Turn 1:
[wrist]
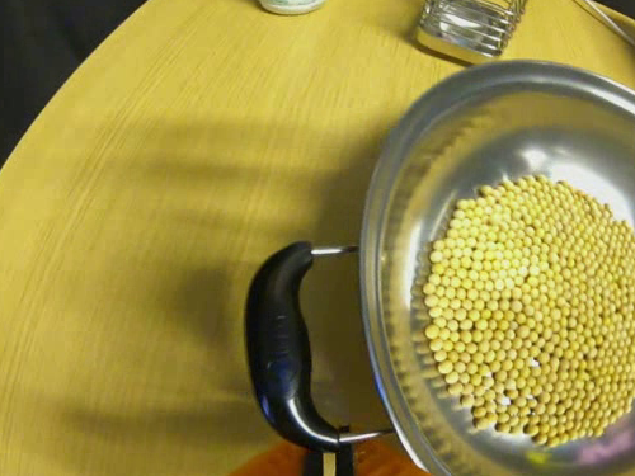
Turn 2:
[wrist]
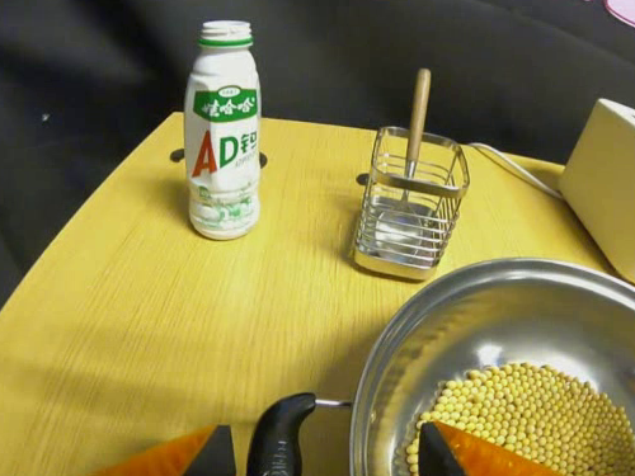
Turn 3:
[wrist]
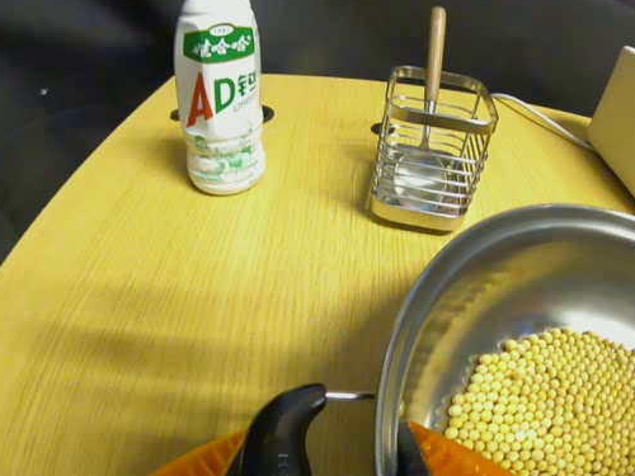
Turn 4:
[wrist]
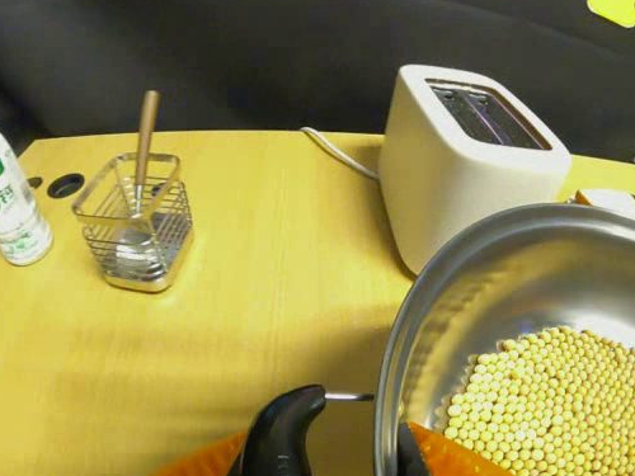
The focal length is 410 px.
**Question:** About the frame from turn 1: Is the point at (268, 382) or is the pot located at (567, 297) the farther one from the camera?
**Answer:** the pot located at (567, 297)

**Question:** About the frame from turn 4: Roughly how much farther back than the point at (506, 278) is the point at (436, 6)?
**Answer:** approximately 35.4 cm

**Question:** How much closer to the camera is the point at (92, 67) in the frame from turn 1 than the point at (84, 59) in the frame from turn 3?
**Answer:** 24.1 cm

